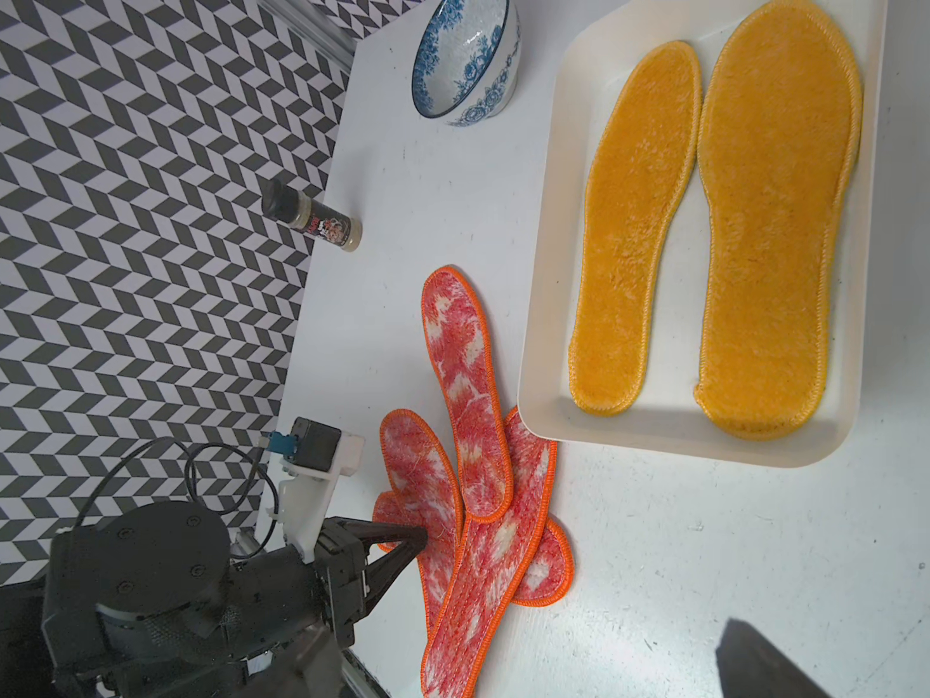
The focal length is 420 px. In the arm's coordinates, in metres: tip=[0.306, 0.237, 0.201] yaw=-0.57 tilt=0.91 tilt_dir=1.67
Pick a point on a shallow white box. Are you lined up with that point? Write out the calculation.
Shallow white box: at (666, 424)
Where the gripper would land if lowered vertically: (710, 552)
Offset right in the picture: about -0.017 m
Offset up in the picture: about 0.070 m
Picture right, in the arm's axes = (cos(yaw), sin(yaw)) = (cos(-0.57), sin(-0.57)) = (0.842, -0.540)
Picture up, in the arm's axes = (-sin(yaw), cos(yaw)) = (0.540, 0.842)
Move = offset right * picture right + offset up * picture up = -0.017 * (0.842, -0.540) + 0.070 * (0.540, 0.842) = (0.023, 0.068) m
Target = tip + move = (0.306, 0.237) + (0.023, 0.068) = (0.329, 0.305) m
Distance to move = sqrt(0.023^2 + 0.068^2) = 0.072 m
Lined up (within 0.02 m)? 0.072 >= 0.02, so no
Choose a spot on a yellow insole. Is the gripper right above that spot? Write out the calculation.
Yellow insole: at (645, 152)
Where the gripper would land if lowered vertically: (710, 552)
Offset right in the picture: about -0.013 m
Offset up in the picture: about 0.240 m
Picture right, in the arm's axes = (cos(yaw), sin(yaw)) = (cos(-0.57), sin(-0.57)) = (0.842, -0.540)
Picture up, in the arm's axes = (-sin(yaw), cos(yaw)) = (0.540, 0.842)
Move = offset right * picture right + offset up * picture up = -0.013 * (0.842, -0.540) + 0.240 * (0.540, 0.842) = (0.119, 0.209) m
Target = tip + move = (0.306, 0.237) + (0.119, 0.209) = (0.425, 0.446) m
Distance to move = sqrt(0.119^2 + 0.209^2) = 0.241 m
Lined up (within 0.02 m)? 0.241 >= 0.02, so no
